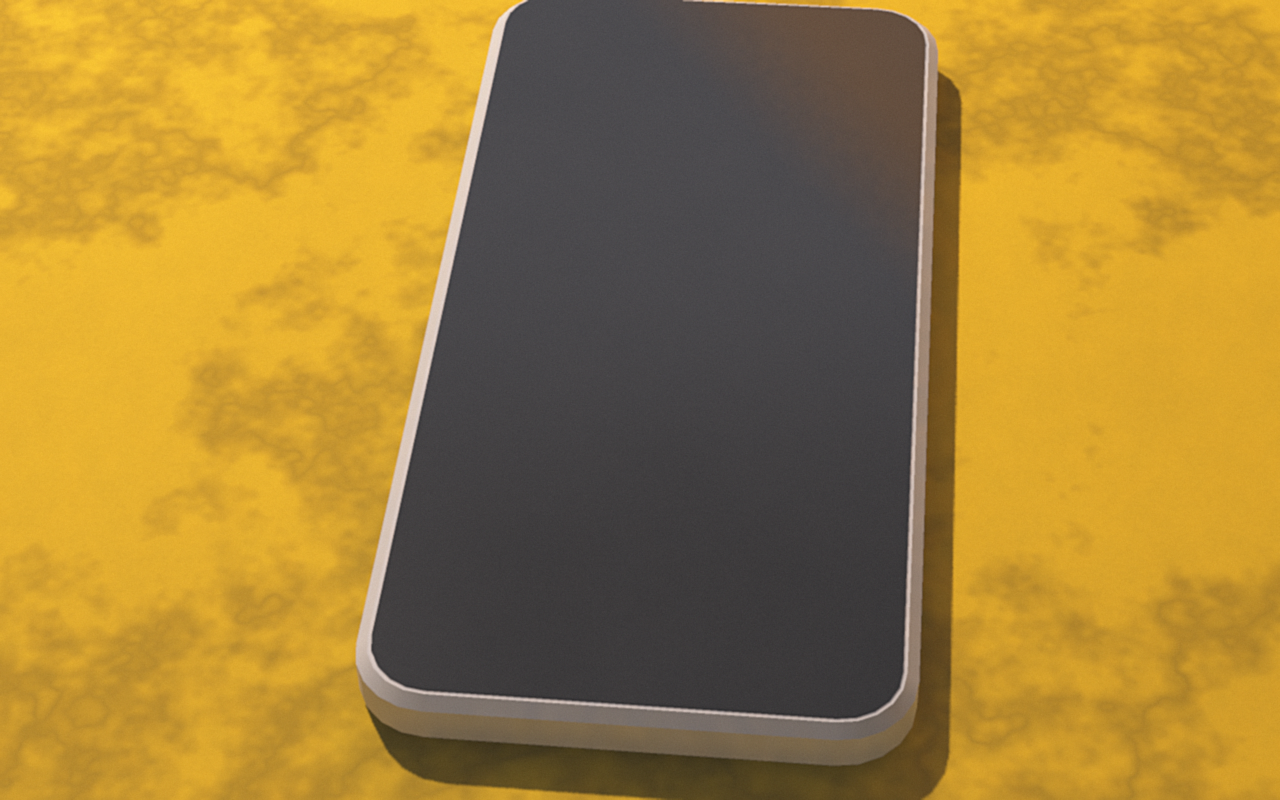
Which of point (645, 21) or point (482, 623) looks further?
point (645, 21)

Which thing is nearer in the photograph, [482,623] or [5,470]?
[482,623]

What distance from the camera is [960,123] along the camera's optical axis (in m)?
0.402

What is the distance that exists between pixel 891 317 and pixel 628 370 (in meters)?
0.037

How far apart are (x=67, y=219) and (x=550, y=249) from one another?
75mm

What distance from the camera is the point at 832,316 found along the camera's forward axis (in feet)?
1.181

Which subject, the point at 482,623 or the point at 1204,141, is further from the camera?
the point at 1204,141

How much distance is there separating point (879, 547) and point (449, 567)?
54mm

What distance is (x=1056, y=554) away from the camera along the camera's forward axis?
1.116ft

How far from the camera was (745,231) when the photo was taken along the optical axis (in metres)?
0.373

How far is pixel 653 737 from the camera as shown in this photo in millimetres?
315

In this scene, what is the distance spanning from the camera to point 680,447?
1.126ft

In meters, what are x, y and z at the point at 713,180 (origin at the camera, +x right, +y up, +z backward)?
(0.011, 0.032, -0.380)

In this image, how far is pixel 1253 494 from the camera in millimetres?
347

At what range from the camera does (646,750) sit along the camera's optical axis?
1.039 feet

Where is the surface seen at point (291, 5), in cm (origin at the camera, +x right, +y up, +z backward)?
(-5.6, 6.4, -42.5)

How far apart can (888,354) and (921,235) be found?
0.082ft
